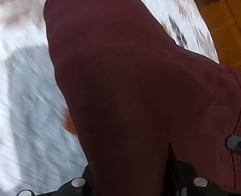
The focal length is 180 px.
Q: Tell me the distance from the viewpoint to the dark maroon pants at (139, 77). Answer in inches. Just the number.
A: 4.5
Q: How much distance separates the camera from the spot at (55, 53) (inches)? Just the number.
A: 4.4
Q: I want to know how far the spot at (110, 93) is from the camera. Answer in inches. Just the number.
A: 3.9
Q: Estimate the distance that separates the spot at (145, 52) and the dark maroon pants at (139, 77). Answer in inches. Just the number.
A: 0.8
Q: Which would the camera see as farther away: the spot at (127, 59) or the spot at (221, 28)?
A: spot at (221, 28)
Q: Could you estimate how far the spot at (145, 52) is from the camera (inches)? Just the number.
A: 4.8
Q: I'm wondering how far the spot at (225, 45) is from the spot at (127, 59). Answer in inches. Just the number.
A: 62.6
